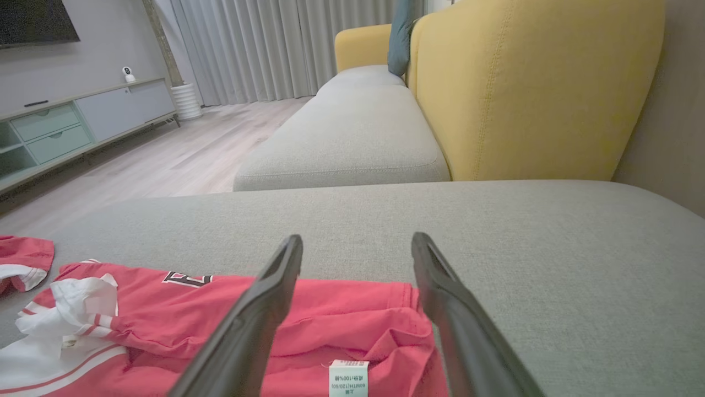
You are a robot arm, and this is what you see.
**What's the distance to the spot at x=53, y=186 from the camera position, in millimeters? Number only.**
1777

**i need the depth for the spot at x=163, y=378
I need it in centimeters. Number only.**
21.1

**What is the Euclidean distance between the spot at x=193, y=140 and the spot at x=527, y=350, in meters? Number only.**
2.702

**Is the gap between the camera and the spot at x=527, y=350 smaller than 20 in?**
yes

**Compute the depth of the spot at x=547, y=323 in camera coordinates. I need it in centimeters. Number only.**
22.4

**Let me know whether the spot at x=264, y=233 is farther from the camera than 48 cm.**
no

